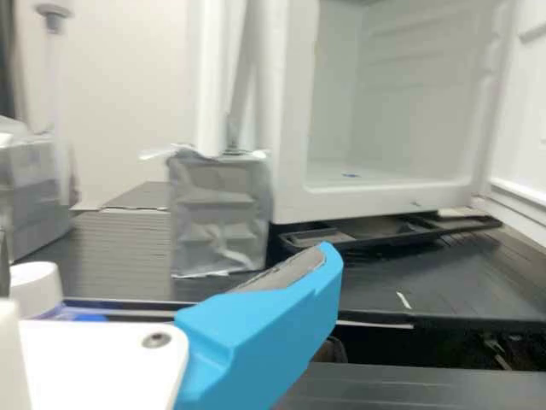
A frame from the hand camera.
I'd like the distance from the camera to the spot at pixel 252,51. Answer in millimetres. 402 millimeters.
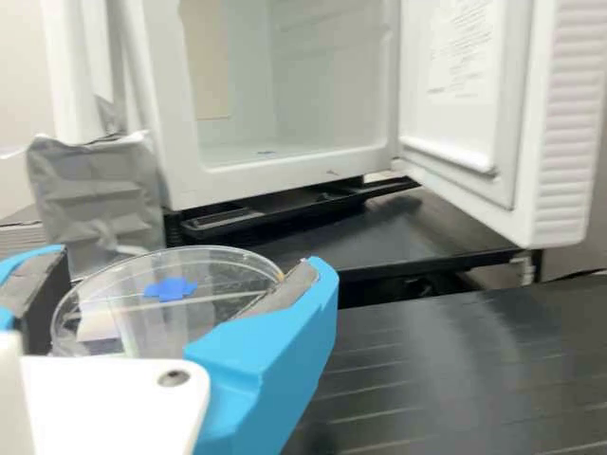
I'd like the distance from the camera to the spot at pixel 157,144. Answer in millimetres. 382 millimeters.
